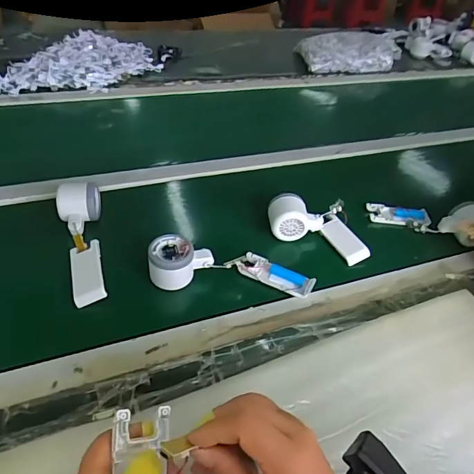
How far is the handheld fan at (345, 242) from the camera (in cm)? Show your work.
Edges: (267, 213), (370, 251)
Physical size ~ 17.2 cm
Apparent size = sqrt((370 - 267)**2 + (251 - 213)**2) = 110 px
Focal length ~ 410 px
Distance = focal length * physical size / apparent size = 410 * 17.2 / 110 = 64.1 cm
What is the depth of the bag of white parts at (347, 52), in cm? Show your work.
Edges: (294, 51), (402, 51)
Physical size ~ 32.0 cm
Apparent size = 402 - 294 = 108 px
Distance = focal length * physical size / apparent size = 410 * 32.0 / 108 = 121.5 cm
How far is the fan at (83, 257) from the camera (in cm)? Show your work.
Edges: (76, 182), (91, 304)
Physical size ~ 16.9 cm
Apparent size = sqrt((91 - 76)**2 + (304 - 182)**2) = 123 px
Distance = focal length * physical size / apparent size = 410 * 16.9 / 123 = 56.3 cm
